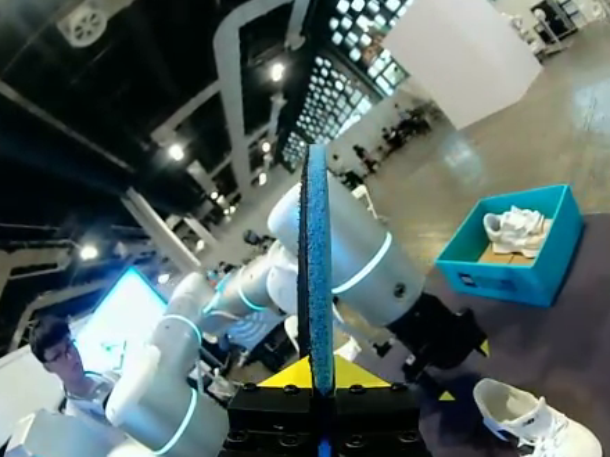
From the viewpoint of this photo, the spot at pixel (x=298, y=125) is 827 centimeters away.
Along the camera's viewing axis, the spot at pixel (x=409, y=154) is 695 centimeters out.
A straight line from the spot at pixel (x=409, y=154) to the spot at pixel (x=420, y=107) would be 133 centimeters long.
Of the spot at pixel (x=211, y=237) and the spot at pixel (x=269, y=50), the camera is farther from the spot at pixel (x=211, y=237).
